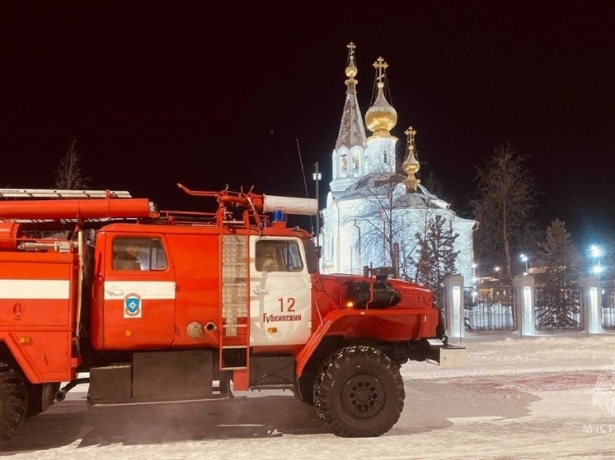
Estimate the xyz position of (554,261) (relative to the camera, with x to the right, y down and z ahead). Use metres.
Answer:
(12.96, 1.64, 29.06)

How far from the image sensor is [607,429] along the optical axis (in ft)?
23.5

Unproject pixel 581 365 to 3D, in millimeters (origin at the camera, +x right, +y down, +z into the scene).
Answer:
(6592, 3271, 13312)

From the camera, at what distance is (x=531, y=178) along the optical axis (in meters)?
37.4

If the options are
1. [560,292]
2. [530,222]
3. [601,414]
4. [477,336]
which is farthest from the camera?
[530,222]

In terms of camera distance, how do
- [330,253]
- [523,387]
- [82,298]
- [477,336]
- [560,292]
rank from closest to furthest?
[82,298], [523,387], [477,336], [560,292], [330,253]

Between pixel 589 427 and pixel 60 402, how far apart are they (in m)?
8.08

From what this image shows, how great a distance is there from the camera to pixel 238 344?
6.95m

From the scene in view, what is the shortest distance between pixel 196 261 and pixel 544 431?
16.2ft

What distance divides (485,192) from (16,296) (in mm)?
36652

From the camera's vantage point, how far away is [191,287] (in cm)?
686

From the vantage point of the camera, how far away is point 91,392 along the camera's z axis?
6.54 meters

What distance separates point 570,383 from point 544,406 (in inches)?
102

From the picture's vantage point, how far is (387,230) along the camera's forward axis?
3206cm

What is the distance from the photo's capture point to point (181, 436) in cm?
717

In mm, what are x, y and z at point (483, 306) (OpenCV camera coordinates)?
(7567, 3296, 23797)

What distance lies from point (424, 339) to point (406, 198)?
35692 millimetres

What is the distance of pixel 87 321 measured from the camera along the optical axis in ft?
22.2

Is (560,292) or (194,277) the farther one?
(560,292)

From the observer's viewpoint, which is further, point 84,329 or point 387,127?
point 387,127

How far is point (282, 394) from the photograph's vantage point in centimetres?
979

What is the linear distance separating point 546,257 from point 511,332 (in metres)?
10.7

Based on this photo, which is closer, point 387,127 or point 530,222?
point 530,222
